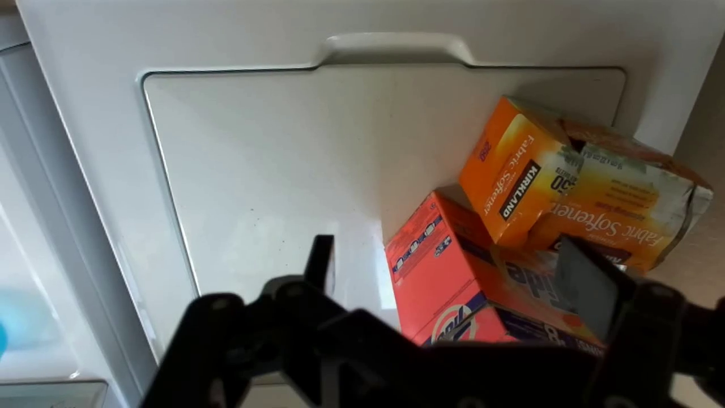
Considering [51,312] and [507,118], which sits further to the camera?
[51,312]

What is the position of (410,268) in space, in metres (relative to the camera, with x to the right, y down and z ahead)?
(0.050, 0.070, 0.458)

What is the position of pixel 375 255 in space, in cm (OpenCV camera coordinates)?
(1.2, 6.4, 53.9)

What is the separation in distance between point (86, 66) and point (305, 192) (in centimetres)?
24.7

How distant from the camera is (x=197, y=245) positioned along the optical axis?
519mm

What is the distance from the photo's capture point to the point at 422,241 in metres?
0.462

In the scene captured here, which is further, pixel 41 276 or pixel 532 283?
pixel 41 276

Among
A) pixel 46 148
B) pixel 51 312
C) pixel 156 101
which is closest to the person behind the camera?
pixel 156 101

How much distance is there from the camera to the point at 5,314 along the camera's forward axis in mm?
559

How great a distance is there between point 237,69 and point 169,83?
0.070 m

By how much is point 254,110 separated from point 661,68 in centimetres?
42.7

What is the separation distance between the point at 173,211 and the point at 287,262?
149mm

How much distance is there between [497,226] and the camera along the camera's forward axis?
15.31 inches

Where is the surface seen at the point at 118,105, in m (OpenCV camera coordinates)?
(-0.252, -0.103, 0.424)

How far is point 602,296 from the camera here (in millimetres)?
128

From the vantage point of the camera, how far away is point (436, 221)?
0.455 metres

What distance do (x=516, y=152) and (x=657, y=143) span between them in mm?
220

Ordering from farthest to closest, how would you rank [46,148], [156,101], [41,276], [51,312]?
[51,312] > [41,276] > [46,148] > [156,101]

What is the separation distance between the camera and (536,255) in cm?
41.0

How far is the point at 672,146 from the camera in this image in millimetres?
479

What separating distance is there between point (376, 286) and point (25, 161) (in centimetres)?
43.8

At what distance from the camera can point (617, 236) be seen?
1.195 ft

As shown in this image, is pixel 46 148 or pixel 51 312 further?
pixel 51 312
